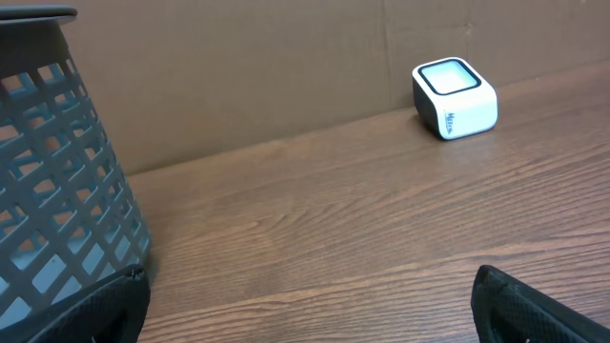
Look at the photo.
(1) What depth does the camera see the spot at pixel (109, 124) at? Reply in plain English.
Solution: From where the picture was taken, the spot at pixel (109, 124) is about 62.1 centimeters away.
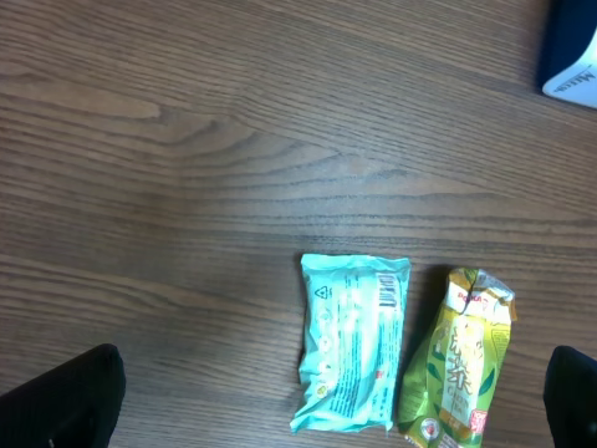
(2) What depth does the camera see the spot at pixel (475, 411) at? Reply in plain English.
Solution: From where the picture was taken, the spot at pixel (475, 411) is about 25.7 centimeters away.
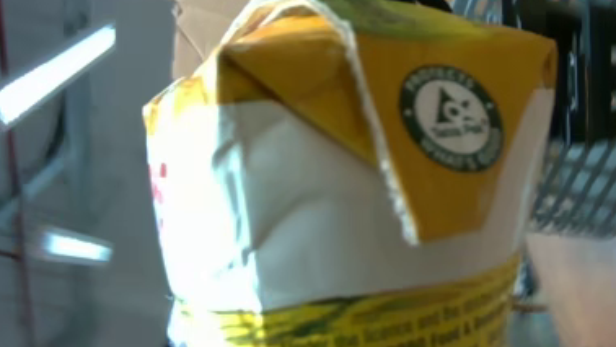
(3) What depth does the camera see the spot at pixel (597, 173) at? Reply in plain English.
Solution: From where the picture was taken, the spot at pixel (597, 173) is about 54.2 centimeters away.
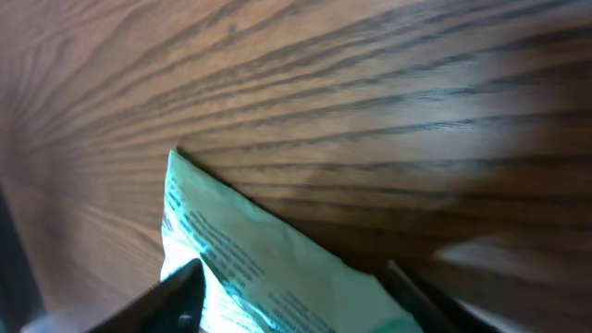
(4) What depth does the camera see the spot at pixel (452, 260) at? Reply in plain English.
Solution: From where the picture was taken, the spot at pixel (452, 260) is about 8.9 centimeters away.
